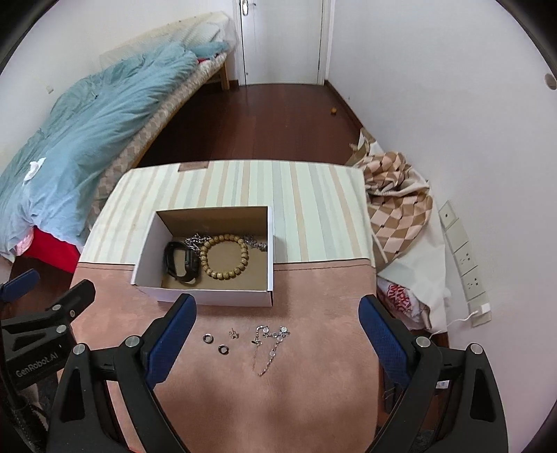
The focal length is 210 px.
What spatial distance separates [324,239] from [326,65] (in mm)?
2328

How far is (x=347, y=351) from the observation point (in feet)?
0.818

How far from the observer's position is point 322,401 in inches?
8.38

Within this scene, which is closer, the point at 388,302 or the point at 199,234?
the point at 199,234

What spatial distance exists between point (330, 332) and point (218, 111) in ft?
5.965

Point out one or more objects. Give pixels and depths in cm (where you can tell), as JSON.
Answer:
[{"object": "open white cardboard box", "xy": [209, 297], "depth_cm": 24.8}, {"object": "thin silver chain", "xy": [273, 352]}, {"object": "wooden bead bracelet", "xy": [224, 255]}, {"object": "checked cloth", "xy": [397, 194], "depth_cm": 67.7}, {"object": "small earring", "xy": [233, 334], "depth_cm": 26.1}, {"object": "white door", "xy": [281, 38]}]

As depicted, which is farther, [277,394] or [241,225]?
[241,225]

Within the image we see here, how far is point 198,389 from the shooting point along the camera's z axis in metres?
0.219

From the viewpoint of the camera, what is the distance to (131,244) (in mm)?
337

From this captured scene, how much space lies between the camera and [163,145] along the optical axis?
4.167 ft

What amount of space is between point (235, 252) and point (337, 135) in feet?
4.261

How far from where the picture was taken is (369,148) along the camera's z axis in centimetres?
84.9

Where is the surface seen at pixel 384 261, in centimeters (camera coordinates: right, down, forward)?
(35.4, 8.1, 64.2)

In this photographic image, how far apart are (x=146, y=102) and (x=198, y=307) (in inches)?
29.59

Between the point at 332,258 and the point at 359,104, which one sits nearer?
the point at 332,258

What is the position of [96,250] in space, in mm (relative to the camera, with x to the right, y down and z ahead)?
(-372, 27, 328)

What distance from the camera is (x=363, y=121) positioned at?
1240 millimetres

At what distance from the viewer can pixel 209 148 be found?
1.219m
